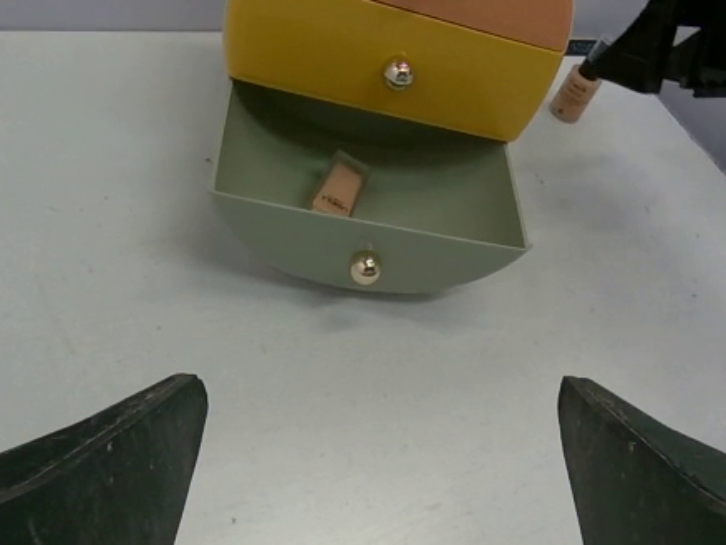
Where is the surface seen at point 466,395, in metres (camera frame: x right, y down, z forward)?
(0.076, 0.089, 0.466)

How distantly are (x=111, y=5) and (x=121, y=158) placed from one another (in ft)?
0.554

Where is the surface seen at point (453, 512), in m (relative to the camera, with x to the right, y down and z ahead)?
(0.058, 0.155, 0.407)

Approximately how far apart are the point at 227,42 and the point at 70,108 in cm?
16.8

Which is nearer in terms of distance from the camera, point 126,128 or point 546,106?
point 126,128

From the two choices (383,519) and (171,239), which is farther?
(171,239)

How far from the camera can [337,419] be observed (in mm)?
427

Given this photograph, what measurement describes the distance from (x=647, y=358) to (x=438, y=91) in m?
0.285

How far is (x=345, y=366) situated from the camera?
45.5 centimetres

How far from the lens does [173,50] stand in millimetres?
617

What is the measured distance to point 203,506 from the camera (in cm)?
37.1

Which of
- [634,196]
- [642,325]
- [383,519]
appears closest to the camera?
[383,519]

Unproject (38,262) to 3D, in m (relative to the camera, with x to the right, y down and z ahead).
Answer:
(-0.214, -0.006, 0.443)

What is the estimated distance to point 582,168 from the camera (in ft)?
2.245

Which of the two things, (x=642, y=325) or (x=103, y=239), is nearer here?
(x=103, y=239)

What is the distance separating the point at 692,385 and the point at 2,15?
25.84 inches

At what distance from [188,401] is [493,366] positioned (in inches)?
14.73

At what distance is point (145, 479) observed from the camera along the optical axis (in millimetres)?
119

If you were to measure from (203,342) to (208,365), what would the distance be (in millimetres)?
18

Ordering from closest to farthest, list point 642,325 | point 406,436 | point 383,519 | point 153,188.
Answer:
point 383,519
point 406,436
point 153,188
point 642,325

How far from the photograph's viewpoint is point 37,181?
0.485 m

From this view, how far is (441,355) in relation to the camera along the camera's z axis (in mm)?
483

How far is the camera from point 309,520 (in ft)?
1.250
